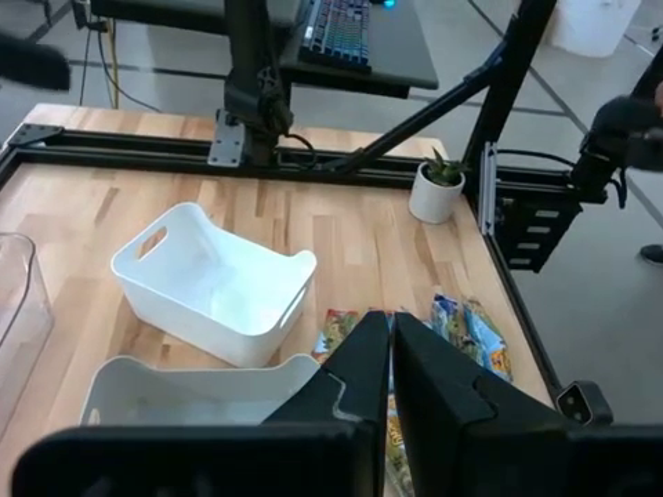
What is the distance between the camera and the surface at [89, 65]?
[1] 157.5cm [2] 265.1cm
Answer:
2
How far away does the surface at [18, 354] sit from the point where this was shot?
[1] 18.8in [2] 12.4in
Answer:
1
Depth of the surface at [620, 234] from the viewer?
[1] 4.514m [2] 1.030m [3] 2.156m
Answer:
3
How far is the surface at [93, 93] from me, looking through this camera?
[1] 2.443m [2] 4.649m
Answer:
1
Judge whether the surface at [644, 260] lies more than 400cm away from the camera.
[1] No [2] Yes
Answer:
1
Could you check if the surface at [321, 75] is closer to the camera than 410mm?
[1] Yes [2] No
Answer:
2
